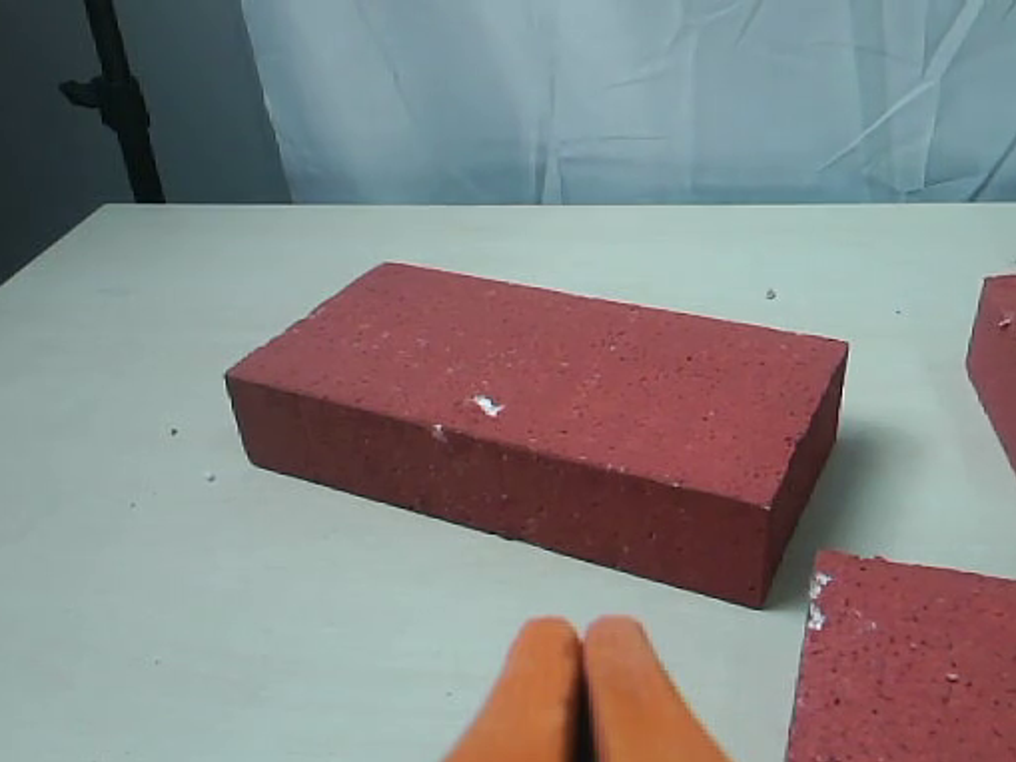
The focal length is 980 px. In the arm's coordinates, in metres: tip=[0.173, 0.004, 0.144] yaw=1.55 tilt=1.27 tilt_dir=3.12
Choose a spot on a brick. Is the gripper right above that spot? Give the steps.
Brick: pixel (649, 443)
Where the gripper would land: below the image
Gap right in the image ~ 0.029 m
Gap up in the image ~ 0.210 m
Image right, in the arm's axes = (cos(yaw), sin(yaw)) = (cos(1.55), sin(1.55)) = (0.021, 1.000)
Image up, in the arm's axes = (-sin(yaw), cos(yaw)) = (-1.000, 0.021)
Move = gap right * image right + gap up * image up = 0.029 * (0.021, 1.000) + 0.210 * (-1.000, 0.021) = (-0.209, 0.033) m
Goal = tip + move = (0.173, 0.004) + (-0.209, 0.033) = (-0.036, 0.037) m
Distance to move = sqrt((-0.209)**2 + 0.033**2) = 0.212 m
Lined up (within 0.02 m)? 0.212 >= 0.02, so no
